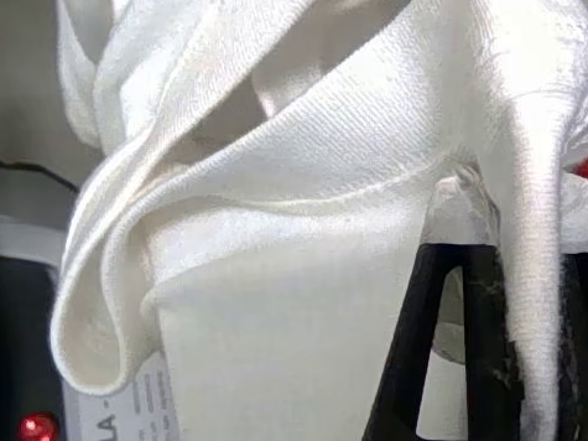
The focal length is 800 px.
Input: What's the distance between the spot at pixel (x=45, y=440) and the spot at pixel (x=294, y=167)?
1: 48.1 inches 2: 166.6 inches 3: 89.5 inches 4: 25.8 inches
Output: 4
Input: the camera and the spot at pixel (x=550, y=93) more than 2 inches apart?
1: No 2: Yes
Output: 2
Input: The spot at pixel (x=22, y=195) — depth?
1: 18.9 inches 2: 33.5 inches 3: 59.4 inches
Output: 2
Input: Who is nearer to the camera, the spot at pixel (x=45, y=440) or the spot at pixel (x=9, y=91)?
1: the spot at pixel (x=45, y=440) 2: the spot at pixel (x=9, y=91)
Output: 1
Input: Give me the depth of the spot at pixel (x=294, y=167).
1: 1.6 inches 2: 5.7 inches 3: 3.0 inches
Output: 2
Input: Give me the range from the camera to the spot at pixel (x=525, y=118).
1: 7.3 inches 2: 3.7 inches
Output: 2
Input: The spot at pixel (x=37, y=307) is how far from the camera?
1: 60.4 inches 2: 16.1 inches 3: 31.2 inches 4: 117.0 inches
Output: 3
